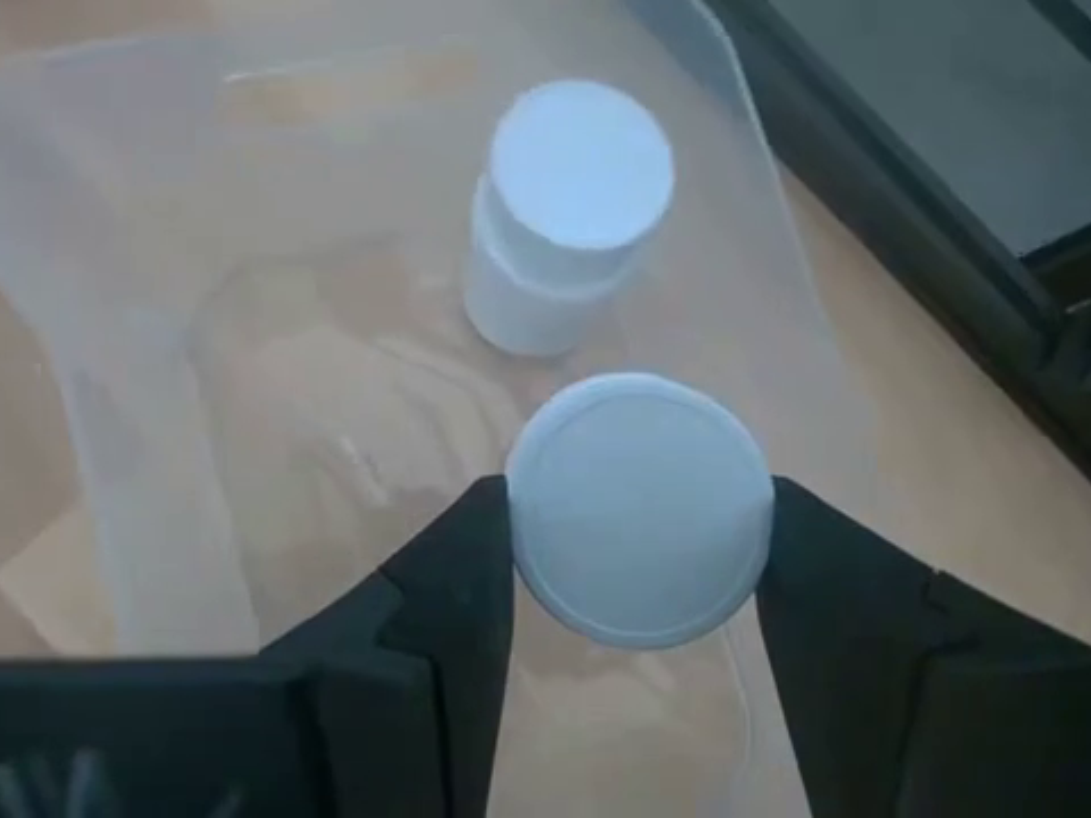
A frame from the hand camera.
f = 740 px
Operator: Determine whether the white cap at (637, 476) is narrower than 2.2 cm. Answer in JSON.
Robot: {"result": false}
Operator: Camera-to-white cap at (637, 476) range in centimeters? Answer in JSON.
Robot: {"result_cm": 9.7}
